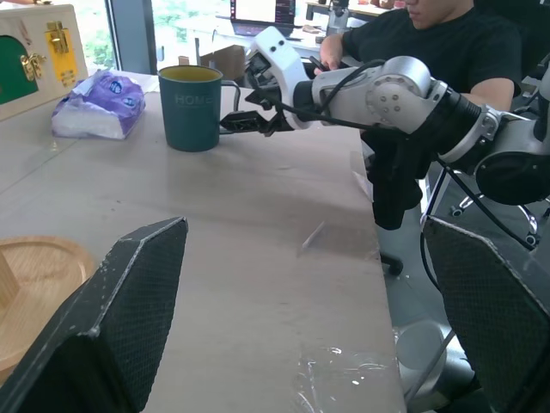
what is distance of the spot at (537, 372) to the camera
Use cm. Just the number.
6.0
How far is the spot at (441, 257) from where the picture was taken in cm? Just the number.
9.0
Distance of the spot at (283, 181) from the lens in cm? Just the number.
41.3
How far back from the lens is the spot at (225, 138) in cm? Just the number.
49.8
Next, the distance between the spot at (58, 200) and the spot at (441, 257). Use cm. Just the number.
36.8
